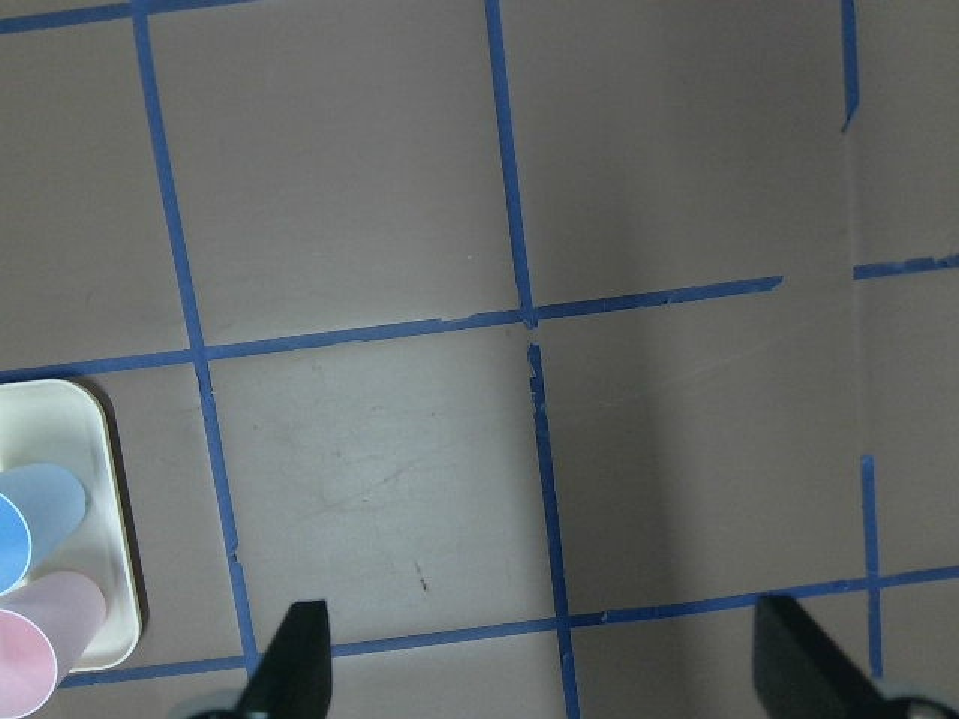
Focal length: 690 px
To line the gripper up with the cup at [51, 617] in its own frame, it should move 0.305 m to the left and 0.148 m down.
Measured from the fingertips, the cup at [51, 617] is 0.444 m away.
